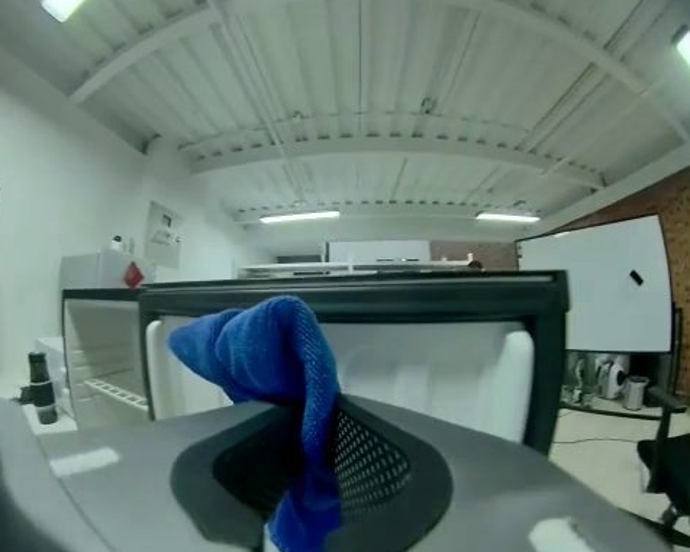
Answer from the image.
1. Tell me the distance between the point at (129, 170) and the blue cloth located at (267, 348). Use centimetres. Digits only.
262.5
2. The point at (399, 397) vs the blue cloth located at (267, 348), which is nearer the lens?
blue cloth located at (267, 348)
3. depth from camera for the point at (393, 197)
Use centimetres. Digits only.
338.9
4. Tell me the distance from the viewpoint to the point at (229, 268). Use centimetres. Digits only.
330.2
